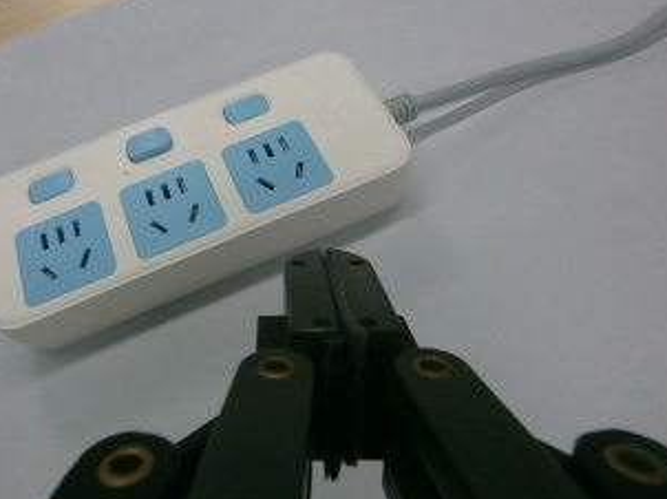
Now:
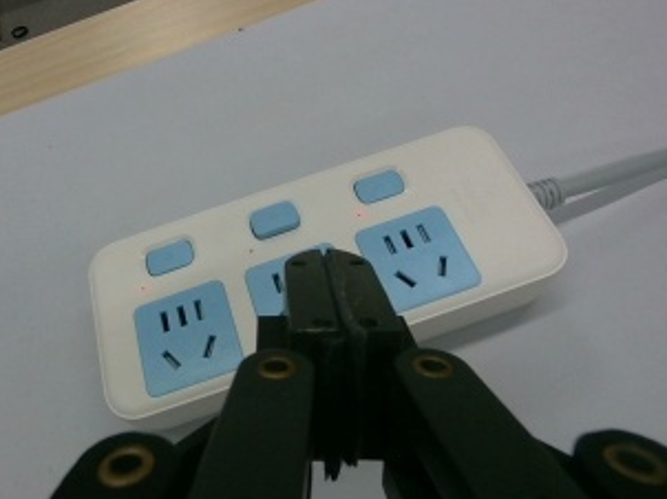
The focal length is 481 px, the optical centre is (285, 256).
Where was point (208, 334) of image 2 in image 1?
[85, 248]
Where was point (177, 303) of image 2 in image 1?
[57, 224]
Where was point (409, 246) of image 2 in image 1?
[270, 155]
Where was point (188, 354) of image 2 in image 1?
[65, 267]
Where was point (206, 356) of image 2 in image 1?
[82, 267]
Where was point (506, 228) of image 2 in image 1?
[358, 134]
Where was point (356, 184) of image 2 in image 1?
[225, 108]
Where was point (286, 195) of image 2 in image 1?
[160, 122]
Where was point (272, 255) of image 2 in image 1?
[146, 174]
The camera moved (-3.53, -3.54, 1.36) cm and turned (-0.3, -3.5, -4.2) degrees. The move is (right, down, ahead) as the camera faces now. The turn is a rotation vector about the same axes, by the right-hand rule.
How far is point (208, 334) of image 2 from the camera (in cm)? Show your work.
In image 1: (85, 248)
Lens distortion: small
Corrected for the turn = (85, 248) rotated by (0.3, 3.5, 4.2) degrees = (120, 232)
Parallax in y = 232 - 334 = -102 px
Pixels from centre = 232 - 256 = -24 px
Depth = (focal length · move down - pixels from centre · move ahead) / parallax = (481 · (-3.54) - (-24) · 1.36) / (-102) = (-1702.74 - (-32.64)) / (-102) = -1670.1 / (-102) = 16.4 cm
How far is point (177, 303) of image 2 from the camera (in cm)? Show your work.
In image 1: (57, 224)
Lens distortion: small
Corrected for the turn = (57, 224) rotated by (0.3, 3.5, 4.2) degrees = (95, 207)
Parallax in y = 207 - 303 = -96 px
Pixels from centre = 207 - 256 = -49 px
Depth = (focal length · move down - pixels from centre · move ahead) / parallax = (481 · (-3.54) - (-49) · 1.36) / (-96) = (-1702.74 - (-66.64)) / (-96) = -1636.1 / (-96) = 17.0 cm
